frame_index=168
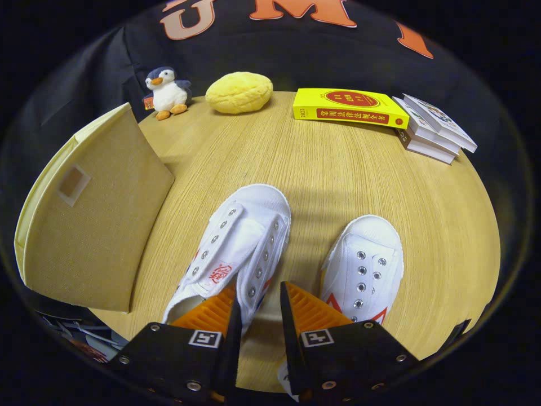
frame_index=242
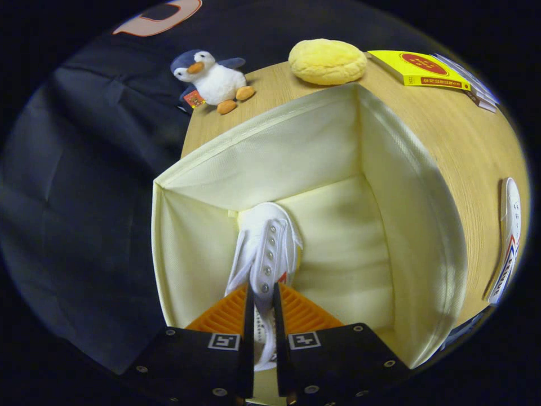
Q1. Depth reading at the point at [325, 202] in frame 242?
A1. 24.1 cm.

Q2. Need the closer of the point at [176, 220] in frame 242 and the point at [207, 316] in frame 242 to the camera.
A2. The point at [207, 316] in frame 242.

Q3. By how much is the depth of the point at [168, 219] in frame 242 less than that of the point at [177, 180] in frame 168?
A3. 11.9 cm.

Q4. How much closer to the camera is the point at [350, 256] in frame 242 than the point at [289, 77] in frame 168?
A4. 27.1 cm.

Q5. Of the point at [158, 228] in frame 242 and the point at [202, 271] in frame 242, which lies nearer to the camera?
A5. The point at [158, 228] in frame 242.

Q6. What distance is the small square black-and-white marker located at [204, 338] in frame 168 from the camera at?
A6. 5.7 cm.

